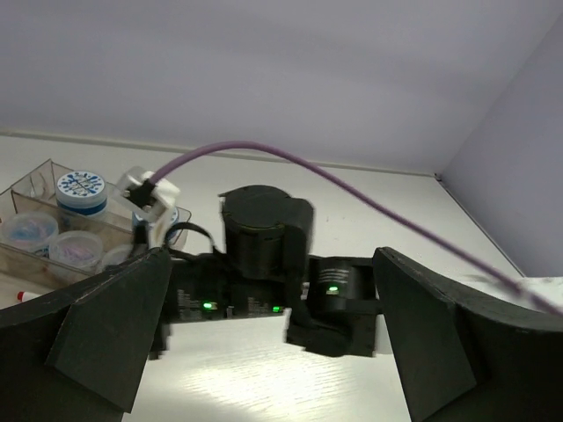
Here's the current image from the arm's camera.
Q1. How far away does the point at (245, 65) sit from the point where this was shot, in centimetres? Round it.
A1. About 68cm.

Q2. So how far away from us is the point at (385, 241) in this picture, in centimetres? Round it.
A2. About 73cm.

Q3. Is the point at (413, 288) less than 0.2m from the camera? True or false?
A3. True.

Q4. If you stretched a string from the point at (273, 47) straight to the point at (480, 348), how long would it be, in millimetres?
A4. About 702mm.

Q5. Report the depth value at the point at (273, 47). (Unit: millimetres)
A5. About 670mm.

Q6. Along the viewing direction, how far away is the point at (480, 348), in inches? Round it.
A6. About 3in.

